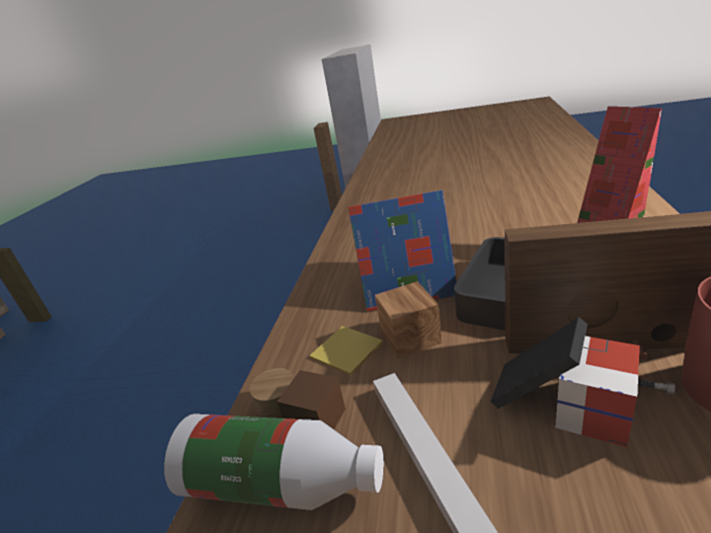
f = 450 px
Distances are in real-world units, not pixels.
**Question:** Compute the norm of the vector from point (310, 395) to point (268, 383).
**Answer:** Approximately 6.2 cm.

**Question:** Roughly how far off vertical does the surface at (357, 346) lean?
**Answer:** Approximately 90 degrees.

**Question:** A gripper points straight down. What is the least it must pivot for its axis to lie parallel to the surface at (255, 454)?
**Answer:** Approximately 60 degrees.

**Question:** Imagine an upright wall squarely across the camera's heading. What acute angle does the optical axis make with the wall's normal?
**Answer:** Approximately 29 degrees.

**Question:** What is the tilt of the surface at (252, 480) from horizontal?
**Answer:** Approximately 62 degrees.

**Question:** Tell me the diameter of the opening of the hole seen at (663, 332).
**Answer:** Approximately 2.1 cm.

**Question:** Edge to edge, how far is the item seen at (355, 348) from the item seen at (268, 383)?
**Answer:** Approximately 4.1 cm.

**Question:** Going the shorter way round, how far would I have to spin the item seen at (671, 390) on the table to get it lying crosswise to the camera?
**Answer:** Approximately 27 degrees.

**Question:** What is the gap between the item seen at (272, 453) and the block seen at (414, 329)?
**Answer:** Approximately 12.4 cm.

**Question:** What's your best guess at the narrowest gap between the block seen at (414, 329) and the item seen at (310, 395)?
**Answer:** Approximately 8.0 cm.

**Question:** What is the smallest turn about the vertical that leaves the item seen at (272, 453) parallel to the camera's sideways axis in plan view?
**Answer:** Approximately 12 degrees.

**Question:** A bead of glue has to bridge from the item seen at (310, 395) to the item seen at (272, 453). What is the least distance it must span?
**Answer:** Approximately 1.1 cm.

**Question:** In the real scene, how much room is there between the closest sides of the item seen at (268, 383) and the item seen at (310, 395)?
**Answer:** Approximately 0.9 cm.

